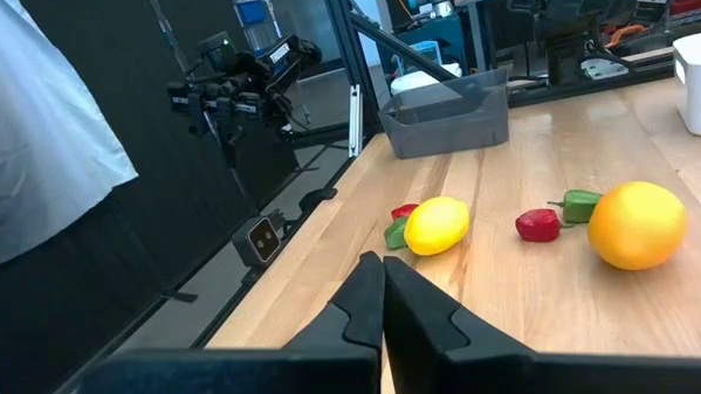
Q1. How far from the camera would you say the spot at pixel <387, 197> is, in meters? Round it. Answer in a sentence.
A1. The spot at pixel <387, 197> has a depth from the camera of 0.52 m.

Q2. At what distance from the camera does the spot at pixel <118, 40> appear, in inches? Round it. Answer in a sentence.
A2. The estimated depth of the spot at pixel <118, 40> from the camera is 71 in.

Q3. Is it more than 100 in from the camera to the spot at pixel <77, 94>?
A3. Nope.

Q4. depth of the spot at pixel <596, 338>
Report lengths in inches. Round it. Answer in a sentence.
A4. The estimated depth of the spot at pixel <596, 338> from the camera is 9 in.

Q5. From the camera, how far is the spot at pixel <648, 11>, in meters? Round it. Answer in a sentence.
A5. The camera sees the spot at pixel <648, 11> at a depth of 0.47 m.

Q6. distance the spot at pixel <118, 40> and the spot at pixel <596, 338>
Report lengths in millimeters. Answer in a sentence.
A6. The estimated distance from the spot at pixel <596, 338> to the spot at pixel <118, 40> is 2181 mm.

